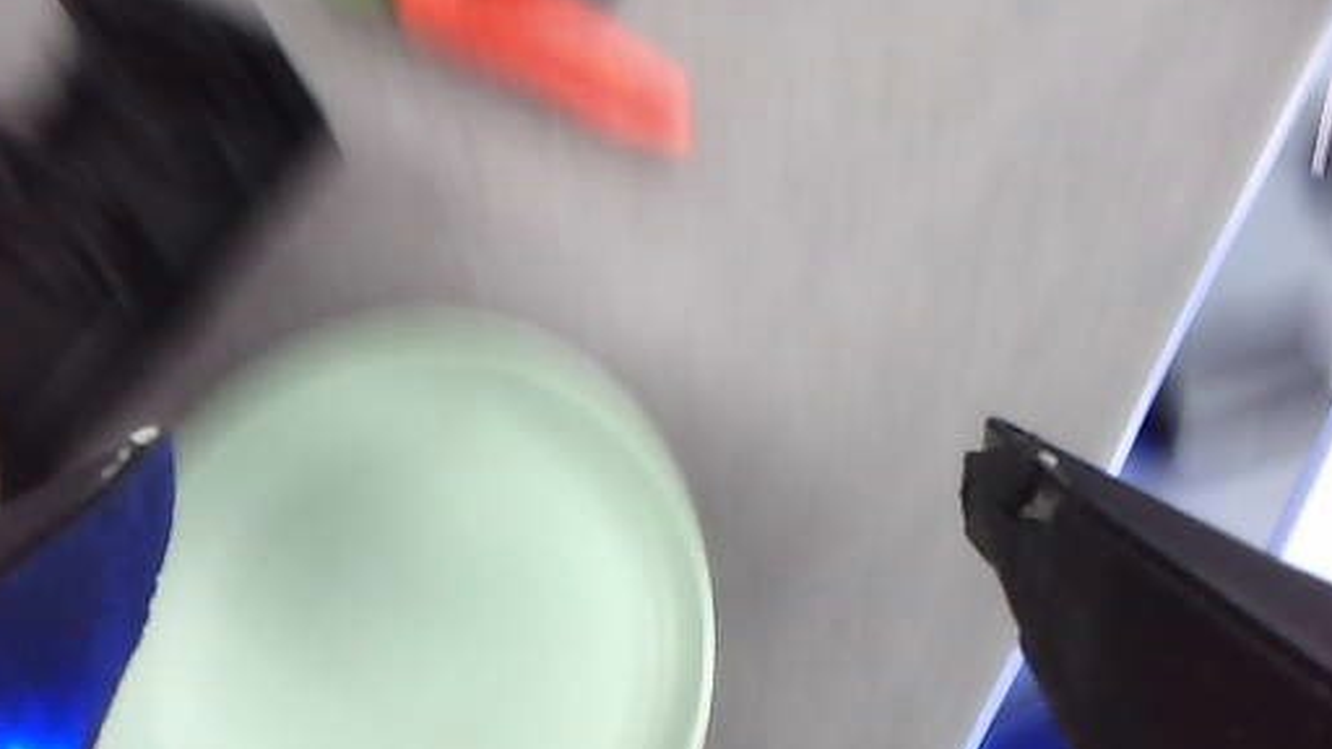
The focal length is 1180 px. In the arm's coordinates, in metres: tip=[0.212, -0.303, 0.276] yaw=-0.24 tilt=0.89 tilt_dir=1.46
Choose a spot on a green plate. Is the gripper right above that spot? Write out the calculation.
Green plate: at (417, 589)
Going straight down, the gripper lands at: (724, 743)
Offset right in the picture ≈ -0.097 m
Offset up in the picture ≈ 0.048 m
Picture right, in the arm's axes = (cos(yaw), sin(yaw)) = (cos(-0.24), sin(-0.24)) = (0.971, -0.238)
Picture up, in the arm's axes = (-sin(yaw), cos(yaw)) = (0.238, 0.971)
Move = offset right * picture right + offset up * picture up = -0.097 * (0.971, -0.238) + 0.048 * (0.238, 0.971) = (-0.083, 0.070) m
Goal = tip + move = (0.212, -0.303) + (-0.083, 0.070) = (0.129, -0.233) m
Length of the move = sqrt((-0.083)^2 + 0.070^2) = 0.109 m
Lined up (within 0.02 m)? 0.109 >= 0.02, so no
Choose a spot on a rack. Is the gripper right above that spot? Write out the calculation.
Rack: at (120, 175)
Going straight down, the gripper lands at: (724, 743)
Offset right in the picture ≈ -0.216 m
Offset up in the picture ≈ 0.201 m
Picture right, in the arm's axes = (cos(yaw), sin(yaw)) = (cos(-0.24), sin(-0.24)) = (0.971, -0.238)
Picture up, in the arm's axes = (-sin(yaw), cos(yaw)) = (0.238, 0.971)
Move = offset right * picture right + offset up * picture up = -0.216 * (0.971, -0.238) + 0.201 * (0.238, 0.971) = (-0.162, 0.247) m
Goal = tip + move = (0.212, -0.303) + (-0.162, 0.247) = (0.050, -0.056) m
Length of the move = sqrt((-0.162)^2 + 0.247^2) = 0.295 m
Lined up (within 0.02 m)? 0.295 >= 0.02, so no
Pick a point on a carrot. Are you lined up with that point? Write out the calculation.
Carrot: at (537, 50)
Going straight down, the gripper lands at: (724, 743)
Offset right in the picture ≈ -0.054 m
Offset up in the picture ≈ 0.247 m
Picture right, in the arm's axes = (cos(yaw), sin(yaw)) = (cos(-0.24), sin(-0.24)) = (0.971, -0.238)
Picture up, in the arm's axes = (-sin(yaw), cos(yaw)) = (0.238, 0.971)
Move = offset right * picture right + offset up * picture up = -0.054 * (0.971, -0.238) + 0.247 * (0.238, 0.971) = (0.006, 0.253) m
Goal = tip + move = (0.212, -0.303) + (0.006, 0.253) = (0.218, -0.050) m
Length of the move = sqrt(0.006^2 + 0.253^2) = 0.253 m
Lined up (within 0.02 m)? 0.253 >= 0.02, so no
